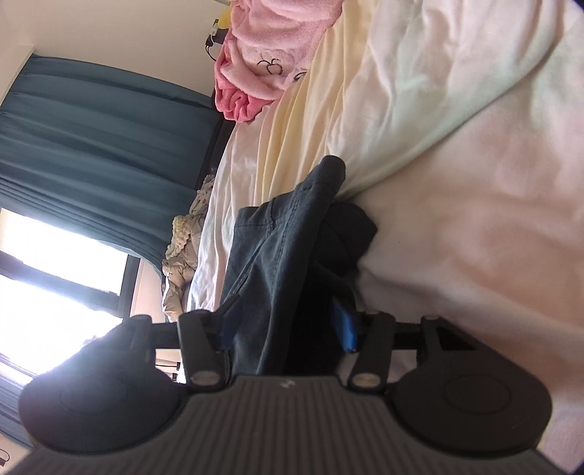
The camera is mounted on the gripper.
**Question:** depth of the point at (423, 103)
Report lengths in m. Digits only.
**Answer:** 0.140

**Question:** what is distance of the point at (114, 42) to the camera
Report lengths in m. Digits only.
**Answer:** 1.114

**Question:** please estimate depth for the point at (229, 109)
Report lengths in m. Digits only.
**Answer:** 0.556

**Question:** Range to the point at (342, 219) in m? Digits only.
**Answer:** 0.164

